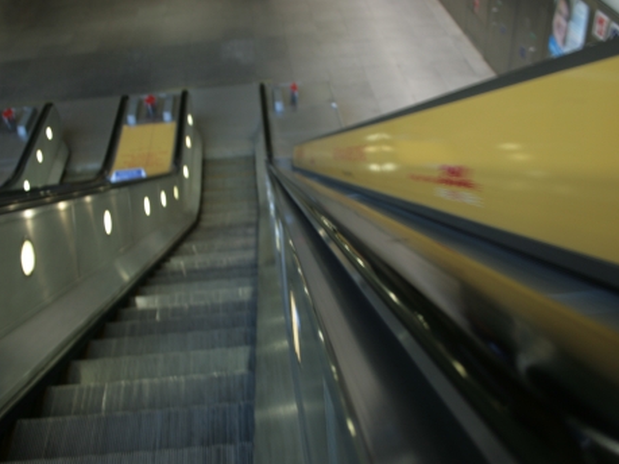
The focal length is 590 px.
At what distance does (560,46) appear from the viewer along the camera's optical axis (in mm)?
7234

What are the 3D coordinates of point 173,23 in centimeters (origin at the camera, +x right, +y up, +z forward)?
(-285, 436, 1235)

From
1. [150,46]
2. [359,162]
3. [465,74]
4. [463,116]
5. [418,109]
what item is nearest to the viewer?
[463,116]

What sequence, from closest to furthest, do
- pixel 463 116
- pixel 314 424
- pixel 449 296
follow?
pixel 449 296 < pixel 314 424 < pixel 463 116

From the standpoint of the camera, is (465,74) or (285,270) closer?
(285,270)

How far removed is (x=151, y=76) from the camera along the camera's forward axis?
10.6 metres

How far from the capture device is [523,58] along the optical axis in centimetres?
856

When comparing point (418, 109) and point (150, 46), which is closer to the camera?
point (418, 109)

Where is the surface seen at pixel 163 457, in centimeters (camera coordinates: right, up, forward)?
(-46, -71, 183)

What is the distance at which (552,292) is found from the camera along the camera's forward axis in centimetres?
126

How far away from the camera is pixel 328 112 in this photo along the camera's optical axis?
347 inches

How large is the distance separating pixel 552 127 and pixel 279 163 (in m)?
5.80

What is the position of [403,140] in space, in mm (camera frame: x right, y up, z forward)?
(439, 424, 2773)

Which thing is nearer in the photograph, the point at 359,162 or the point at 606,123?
the point at 606,123

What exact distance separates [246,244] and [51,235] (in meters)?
3.03

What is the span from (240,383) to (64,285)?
1.30 m

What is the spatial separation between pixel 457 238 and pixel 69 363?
191 centimetres

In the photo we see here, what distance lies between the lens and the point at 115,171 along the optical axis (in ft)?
24.8

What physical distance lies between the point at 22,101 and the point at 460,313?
35.6ft

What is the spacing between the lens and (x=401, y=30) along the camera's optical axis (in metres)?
11.5

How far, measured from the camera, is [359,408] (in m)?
0.72

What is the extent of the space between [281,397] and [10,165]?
7196 millimetres

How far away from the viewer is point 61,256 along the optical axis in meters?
3.13
